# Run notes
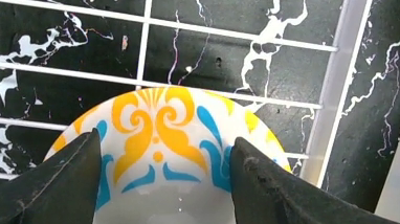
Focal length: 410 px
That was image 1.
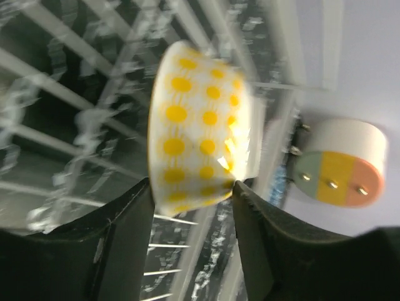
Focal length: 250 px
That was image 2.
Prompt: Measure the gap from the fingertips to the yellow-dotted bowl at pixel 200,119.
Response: 4.2 cm

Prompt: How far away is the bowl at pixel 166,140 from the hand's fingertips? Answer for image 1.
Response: 0.9 cm

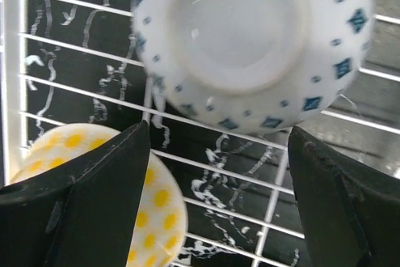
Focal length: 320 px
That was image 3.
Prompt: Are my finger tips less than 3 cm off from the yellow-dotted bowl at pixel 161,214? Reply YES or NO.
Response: NO

